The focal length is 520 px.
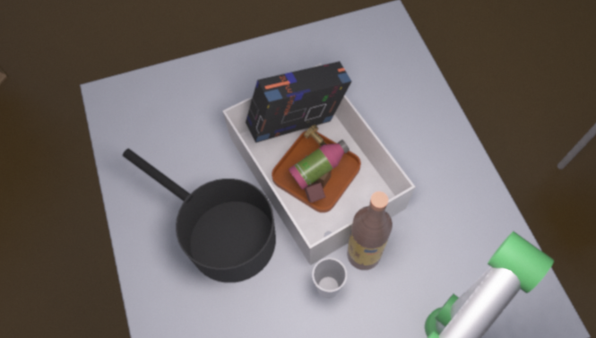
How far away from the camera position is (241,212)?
118.8 cm

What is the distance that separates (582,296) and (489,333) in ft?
3.94

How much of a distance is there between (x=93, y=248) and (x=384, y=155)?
1.48 meters

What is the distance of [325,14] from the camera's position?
2.69 m

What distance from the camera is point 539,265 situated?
67.9 cm

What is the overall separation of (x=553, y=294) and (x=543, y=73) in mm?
1715

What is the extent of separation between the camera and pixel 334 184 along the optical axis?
1211mm

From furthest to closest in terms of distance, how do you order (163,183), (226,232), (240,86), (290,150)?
(240,86)
(290,150)
(226,232)
(163,183)

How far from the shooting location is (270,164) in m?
1.24

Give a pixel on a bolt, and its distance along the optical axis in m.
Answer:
(315, 135), 1.230 m

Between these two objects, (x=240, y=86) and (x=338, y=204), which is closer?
(x=338, y=204)

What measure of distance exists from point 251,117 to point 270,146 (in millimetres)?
129

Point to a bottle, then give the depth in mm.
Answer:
(369, 233), 941 mm

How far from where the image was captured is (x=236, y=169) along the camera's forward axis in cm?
124.3

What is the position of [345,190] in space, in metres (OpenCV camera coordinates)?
(0.111, 0.050, 1.202)

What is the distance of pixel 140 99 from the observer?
4.405ft

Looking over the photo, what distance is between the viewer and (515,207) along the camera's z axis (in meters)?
1.18

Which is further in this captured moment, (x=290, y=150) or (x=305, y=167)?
(x=290, y=150)

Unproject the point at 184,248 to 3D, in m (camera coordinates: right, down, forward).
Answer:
(-0.231, 0.162, 1.053)

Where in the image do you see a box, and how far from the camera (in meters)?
[296, 100], 1.094 meters

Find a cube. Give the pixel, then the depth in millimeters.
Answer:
[315,192], 1142 millimeters
